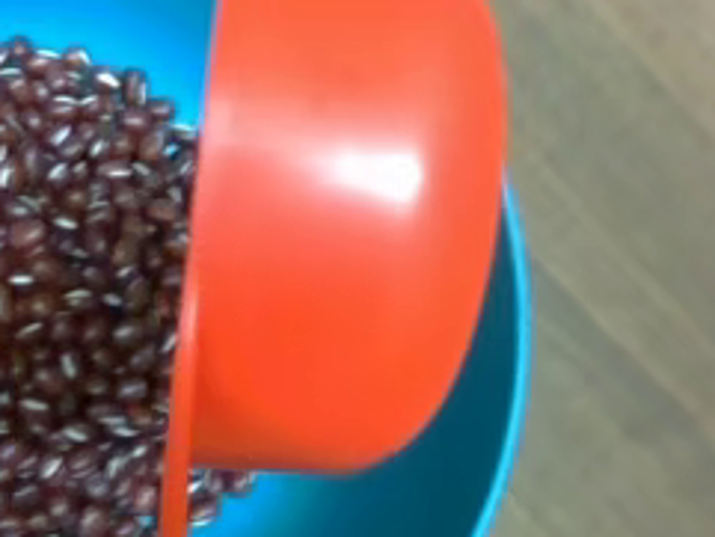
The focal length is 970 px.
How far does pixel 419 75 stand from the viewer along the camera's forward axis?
0.326 feet

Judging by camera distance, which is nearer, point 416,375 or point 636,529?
point 416,375

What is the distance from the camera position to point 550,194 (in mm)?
316

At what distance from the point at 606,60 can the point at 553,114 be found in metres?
0.03

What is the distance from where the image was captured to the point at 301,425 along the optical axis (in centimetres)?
10.4

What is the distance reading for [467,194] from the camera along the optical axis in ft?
0.33

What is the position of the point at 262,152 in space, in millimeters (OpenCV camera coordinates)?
(-9, -11, 94)

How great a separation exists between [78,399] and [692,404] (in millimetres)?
213

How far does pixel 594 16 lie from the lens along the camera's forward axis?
337mm

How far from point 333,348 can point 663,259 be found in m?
0.25

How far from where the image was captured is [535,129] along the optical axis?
12.54 inches

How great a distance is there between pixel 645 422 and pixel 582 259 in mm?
54

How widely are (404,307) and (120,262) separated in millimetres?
110

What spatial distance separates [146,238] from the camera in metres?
0.20

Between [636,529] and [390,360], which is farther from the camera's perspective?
[636,529]

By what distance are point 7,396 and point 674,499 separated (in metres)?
0.22

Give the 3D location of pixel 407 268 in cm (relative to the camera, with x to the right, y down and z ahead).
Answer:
(0.5, 0.0, 9.9)

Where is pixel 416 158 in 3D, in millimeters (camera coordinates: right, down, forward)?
(5, -11, 98)

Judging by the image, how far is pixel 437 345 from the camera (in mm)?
104

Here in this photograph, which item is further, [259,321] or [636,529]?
[636,529]

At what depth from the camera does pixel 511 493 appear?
0.29 m
